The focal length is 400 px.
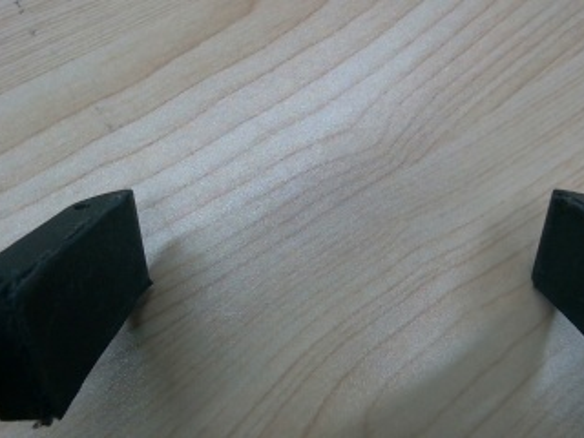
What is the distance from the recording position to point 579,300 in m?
0.069

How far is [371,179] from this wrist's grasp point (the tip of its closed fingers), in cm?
1.2

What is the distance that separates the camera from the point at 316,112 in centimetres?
11.3

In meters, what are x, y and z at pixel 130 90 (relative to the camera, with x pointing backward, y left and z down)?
(-0.117, 0.046, -0.037)

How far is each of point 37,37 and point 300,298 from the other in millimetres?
113

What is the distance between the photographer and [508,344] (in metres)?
0.088

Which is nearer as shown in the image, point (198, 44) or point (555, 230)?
point (555, 230)

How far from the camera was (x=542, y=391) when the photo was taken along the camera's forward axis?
8.4cm

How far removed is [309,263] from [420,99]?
5.9 centimetres

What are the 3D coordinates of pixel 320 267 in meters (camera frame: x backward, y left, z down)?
(-0.096, -0.007, 0.012)

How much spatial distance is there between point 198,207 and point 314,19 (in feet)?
0.236

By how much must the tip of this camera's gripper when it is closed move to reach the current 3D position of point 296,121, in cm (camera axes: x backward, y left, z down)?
(-0.4, 1.0, -2.3)

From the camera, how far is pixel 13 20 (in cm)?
12.8

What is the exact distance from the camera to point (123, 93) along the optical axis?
0.382 feet

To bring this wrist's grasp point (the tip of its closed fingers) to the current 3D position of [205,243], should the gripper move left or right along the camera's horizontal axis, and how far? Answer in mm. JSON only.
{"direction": "left", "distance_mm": 33}

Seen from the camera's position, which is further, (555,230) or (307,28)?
(307,28)

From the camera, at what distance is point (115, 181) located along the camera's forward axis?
0.106 meters

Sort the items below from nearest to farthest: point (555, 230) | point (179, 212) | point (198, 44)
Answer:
point (555, 230) → point (179, 212) → point (198, 44)

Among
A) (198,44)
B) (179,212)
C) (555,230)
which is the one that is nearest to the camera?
(555,230)

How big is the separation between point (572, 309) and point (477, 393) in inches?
1.09

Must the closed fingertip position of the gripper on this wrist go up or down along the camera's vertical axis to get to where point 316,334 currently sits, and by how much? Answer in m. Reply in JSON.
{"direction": "down", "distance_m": 0.031}

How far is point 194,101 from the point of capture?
115mm

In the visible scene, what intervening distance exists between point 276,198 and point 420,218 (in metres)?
0.037

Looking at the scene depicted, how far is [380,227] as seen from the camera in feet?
0.326

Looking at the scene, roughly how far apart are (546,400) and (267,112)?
0.324ft

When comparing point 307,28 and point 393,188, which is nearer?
point 393,188

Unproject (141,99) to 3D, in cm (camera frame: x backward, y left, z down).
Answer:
(-11.6, 4.3, -3.4)
